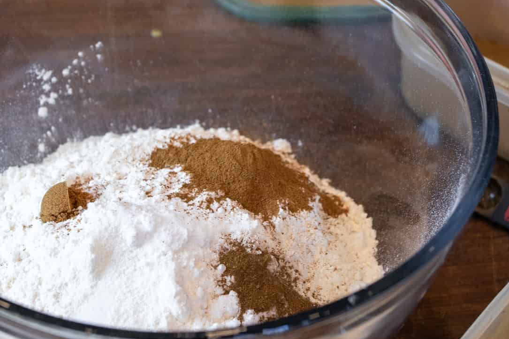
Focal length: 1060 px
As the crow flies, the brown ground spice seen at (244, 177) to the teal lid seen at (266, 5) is 135 millimeters.
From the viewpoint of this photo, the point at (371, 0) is 497 millimeters away.
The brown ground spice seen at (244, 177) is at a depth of 460 millimeters.
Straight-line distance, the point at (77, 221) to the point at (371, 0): 174 millimeters.
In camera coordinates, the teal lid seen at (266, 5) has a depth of 558 millimeters.
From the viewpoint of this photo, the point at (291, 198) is 468 millimeters away.
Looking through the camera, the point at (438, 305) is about 481 millimeters away.
